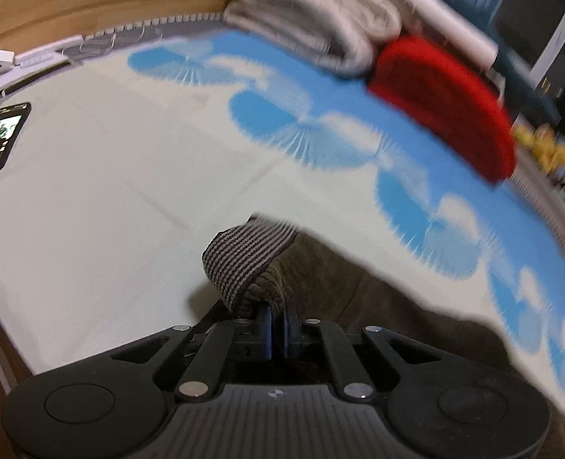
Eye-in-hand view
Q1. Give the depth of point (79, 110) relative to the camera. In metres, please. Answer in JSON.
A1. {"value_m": 0.289}

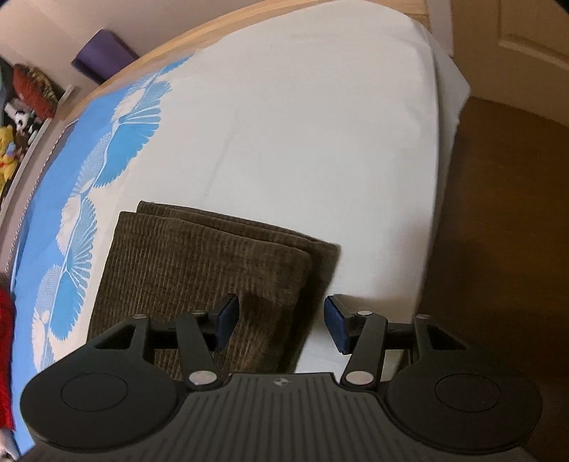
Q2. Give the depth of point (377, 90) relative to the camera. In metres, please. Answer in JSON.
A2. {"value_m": 0.203}

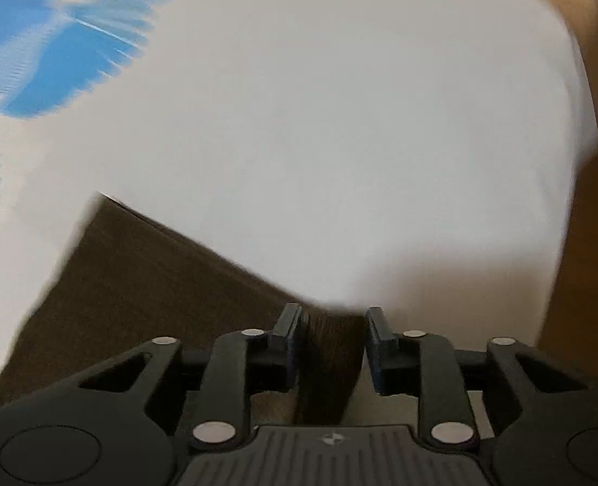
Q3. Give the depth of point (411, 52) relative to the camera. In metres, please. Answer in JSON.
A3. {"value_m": 0.270}

